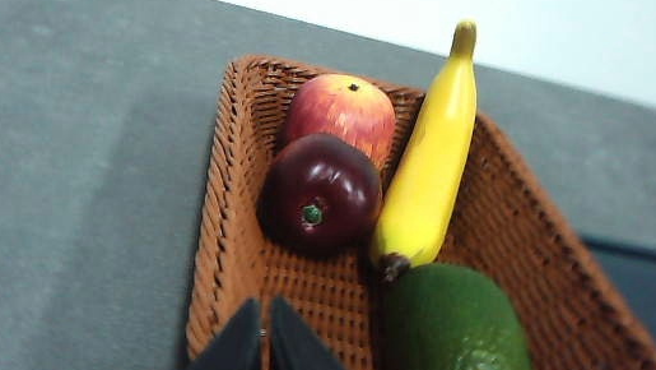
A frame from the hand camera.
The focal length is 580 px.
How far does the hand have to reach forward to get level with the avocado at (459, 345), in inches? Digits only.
3.2
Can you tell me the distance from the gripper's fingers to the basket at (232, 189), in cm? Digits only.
13.8
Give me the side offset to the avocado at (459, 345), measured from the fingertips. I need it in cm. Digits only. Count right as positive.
7.4
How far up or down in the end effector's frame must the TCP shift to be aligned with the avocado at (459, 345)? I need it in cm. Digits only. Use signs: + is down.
6.9
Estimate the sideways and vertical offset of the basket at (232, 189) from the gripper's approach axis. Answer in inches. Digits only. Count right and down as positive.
(-0.6, 1.0)
